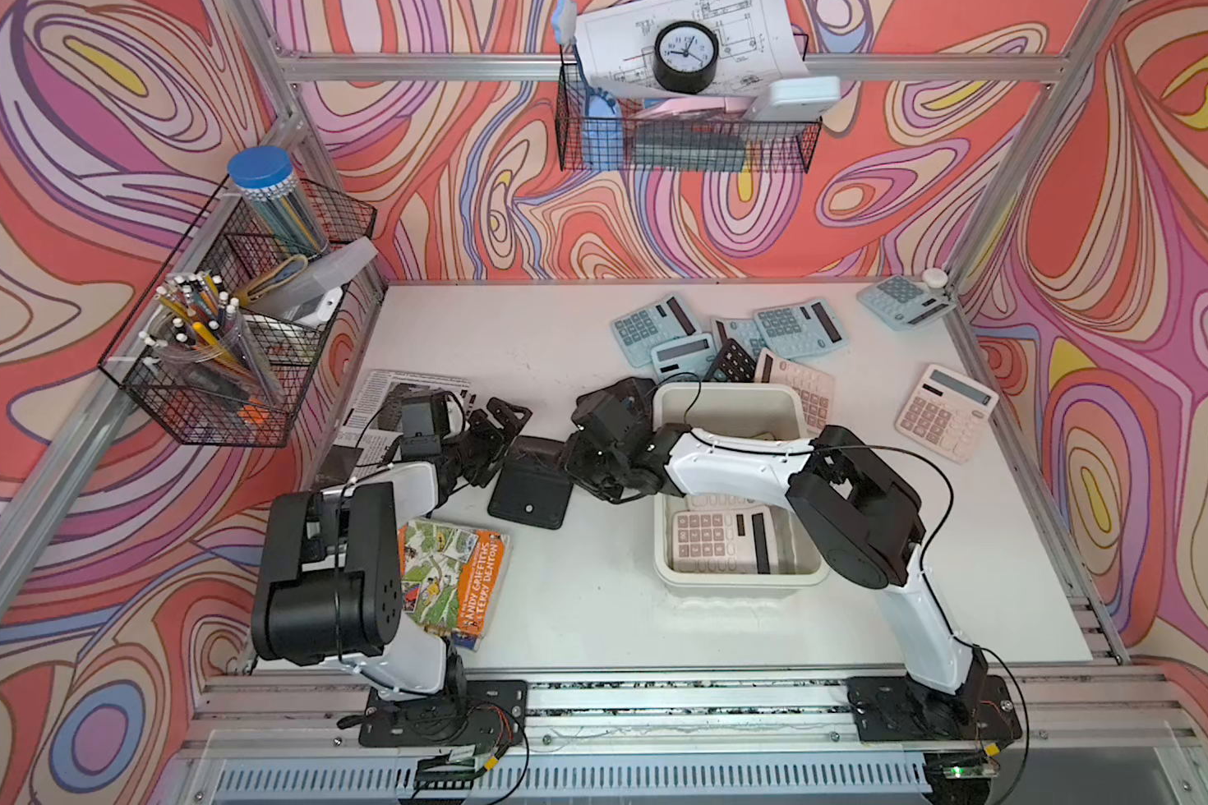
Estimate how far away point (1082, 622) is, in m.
0.83
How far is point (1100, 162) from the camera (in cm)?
85.4
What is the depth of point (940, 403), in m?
1.02
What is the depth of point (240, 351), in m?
0.67
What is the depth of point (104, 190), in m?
0.63
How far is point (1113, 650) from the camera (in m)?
0.83
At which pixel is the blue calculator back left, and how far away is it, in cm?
(640, 331), 113.1 cm
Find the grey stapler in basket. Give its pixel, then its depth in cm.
(314, 296), 73.7 cm
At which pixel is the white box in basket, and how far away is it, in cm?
(809, 95), 72.1 cm
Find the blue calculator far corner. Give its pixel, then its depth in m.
(898, 301), 1.170 m
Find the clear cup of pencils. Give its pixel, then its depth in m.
(197, 324), 0.570 m
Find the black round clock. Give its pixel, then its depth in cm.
(687, 52), 80.0 cm
